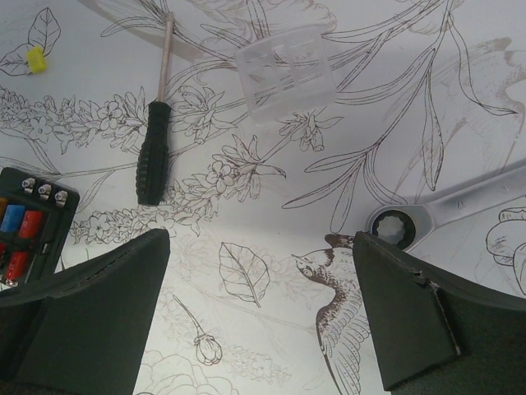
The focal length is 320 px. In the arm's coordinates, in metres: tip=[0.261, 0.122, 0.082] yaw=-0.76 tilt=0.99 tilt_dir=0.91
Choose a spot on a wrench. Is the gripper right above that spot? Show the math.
Wrench: at (444, 210)
Going straight down, the gripper lands at: (274, 236)
Gap right in the image ≈ 0.109 m
Gap up in the image ≈ 0.016 m
Image right, in the arm's axes = (cos(yaw), sin(yaw)) = (cos(-0.76), sin(-0.76)) = (0.725, -0.689)
Image up, in the arm's axes = (-sin(yaw), cos(yaw)) = (0.689, 0.725)
Move = gap right · image right + gap up · image up = 0.109 · (0.725, -0.689) + 0.016 · (0.689, 0.725) = (0.090, -0.064) m
Goal = tip + move = (0.261, 0.122) + (0.090, -0.064) = (0.351, 0.058) m
Distance to move = √(0.090² + (-0.064)²) = 0.110 m
Lined up (within 0.02 m)? 0.110 ≥ 0.02, so no
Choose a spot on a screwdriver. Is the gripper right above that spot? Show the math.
Screwdriver: at (152, 164)
Going straight down, the gripper lands at: (274, 236)
Gap right in the image ≈ -0.082 m
Gap up in the image ≈ 0.049 m
Image right, in the arm's axes = (cos(yaw), sin(yaw)) = (cos(-0.76), sin(-0.76)) = (0.725, -0.689)
Image up, in the arm's axes = (-sin(yaw), cos(yaw)) = (0.689, 0.725)
Move = gap right · image right + gap up · image up = -0.082 · (0.725, -0.689) + 0.049 · (0.689, 0.725) = (-0.026, 0.092) m
Goal = tip + move = (0.261, 0.122) + (-0.026, 0.092) = (0.235, 0.214) m
Distance to move = √((-0.026)² + 0.092²) = 0.096 m
Lined up (within 0.02 m)? 0.096 ≥ 0.02, so no
